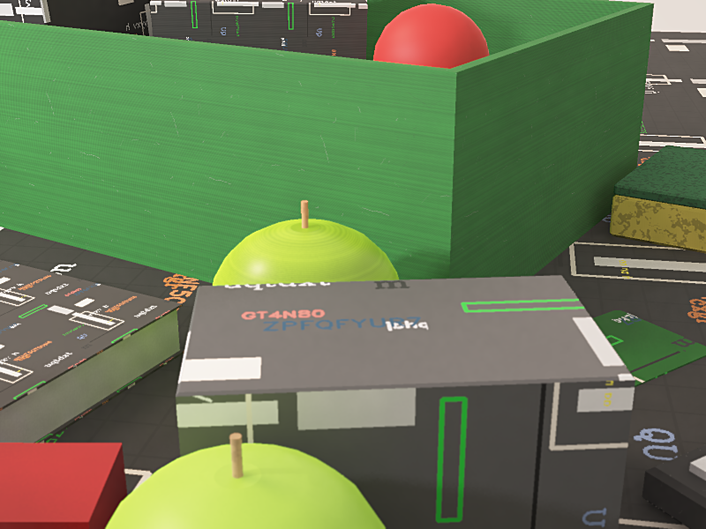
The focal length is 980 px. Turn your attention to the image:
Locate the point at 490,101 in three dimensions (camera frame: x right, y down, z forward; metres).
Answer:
(0.059, -0.069, 0.420)

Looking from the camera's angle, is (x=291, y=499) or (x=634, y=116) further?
(x=634, y=116)

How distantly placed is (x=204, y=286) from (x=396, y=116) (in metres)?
0.13

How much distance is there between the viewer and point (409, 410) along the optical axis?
263 millimetres

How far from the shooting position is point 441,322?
0.974 ft

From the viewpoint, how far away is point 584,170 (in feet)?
1.78

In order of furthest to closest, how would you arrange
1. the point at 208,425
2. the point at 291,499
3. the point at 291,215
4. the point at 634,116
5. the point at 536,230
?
the point at 634,116 → the point at 536,230 → the point at 291,215 → the point at 208,425 → the point at 291,499

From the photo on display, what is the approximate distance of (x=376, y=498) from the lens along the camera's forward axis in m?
0.27

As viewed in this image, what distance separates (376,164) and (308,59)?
54mm

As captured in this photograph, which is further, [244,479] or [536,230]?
[536,230]

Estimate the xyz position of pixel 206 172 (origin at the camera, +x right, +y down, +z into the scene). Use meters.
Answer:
(-0.071, -0.045, 0.477)

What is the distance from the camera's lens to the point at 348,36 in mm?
591

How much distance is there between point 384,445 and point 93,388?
15.8 cm

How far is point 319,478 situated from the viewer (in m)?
0.23

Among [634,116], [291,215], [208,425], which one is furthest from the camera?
[634,116]

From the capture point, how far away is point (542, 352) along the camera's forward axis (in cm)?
27.8

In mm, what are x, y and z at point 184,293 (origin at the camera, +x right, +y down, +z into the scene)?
(-83, 14, 487)

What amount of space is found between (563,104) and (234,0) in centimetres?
21.1

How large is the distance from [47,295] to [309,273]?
0.14 m

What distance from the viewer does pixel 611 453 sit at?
273 millimetres

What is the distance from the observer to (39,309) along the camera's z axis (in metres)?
0.41

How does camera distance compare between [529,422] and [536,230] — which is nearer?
[529,422]

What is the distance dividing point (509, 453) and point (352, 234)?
0.414ft
